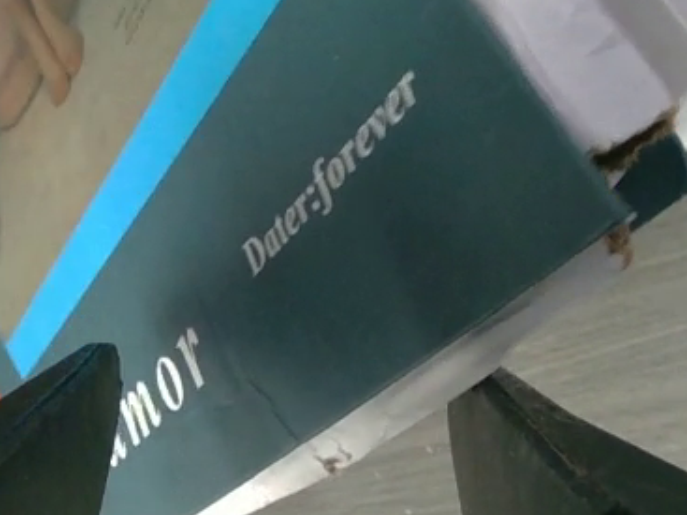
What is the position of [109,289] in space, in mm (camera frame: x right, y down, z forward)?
(-48, 6, 162)

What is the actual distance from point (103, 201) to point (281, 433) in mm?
58

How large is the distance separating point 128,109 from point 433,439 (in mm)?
292

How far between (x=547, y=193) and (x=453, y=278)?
18mm

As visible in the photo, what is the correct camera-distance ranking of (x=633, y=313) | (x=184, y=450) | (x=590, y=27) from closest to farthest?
(x=590, y=27) → (x=184, y=450) → (x=633, y=313)

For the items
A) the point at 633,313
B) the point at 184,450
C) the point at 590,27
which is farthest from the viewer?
the point at 633,313

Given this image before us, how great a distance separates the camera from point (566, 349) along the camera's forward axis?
0.338m

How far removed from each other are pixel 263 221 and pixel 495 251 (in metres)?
0.042

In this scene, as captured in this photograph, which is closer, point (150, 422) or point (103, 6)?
point (103, 6)

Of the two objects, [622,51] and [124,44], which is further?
[124,44]

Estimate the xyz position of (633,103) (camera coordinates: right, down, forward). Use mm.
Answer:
(34, -18, 96)

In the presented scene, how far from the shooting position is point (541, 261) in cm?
9.7

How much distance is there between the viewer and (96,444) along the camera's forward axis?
0.435 ft

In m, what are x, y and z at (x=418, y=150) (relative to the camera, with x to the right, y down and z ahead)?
(0.010, -0.014, 0.106)

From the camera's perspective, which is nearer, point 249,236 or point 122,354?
point 249,236

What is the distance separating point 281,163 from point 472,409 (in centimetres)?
4.9

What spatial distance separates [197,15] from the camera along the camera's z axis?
0.126m

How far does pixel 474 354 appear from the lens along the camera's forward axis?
114 mm

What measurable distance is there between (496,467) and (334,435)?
0.029 metres

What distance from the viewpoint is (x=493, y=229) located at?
101 millimetres

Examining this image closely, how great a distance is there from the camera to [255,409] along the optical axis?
0.462 ft

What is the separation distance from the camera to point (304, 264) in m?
0.125

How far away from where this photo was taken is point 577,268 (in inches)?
3.83
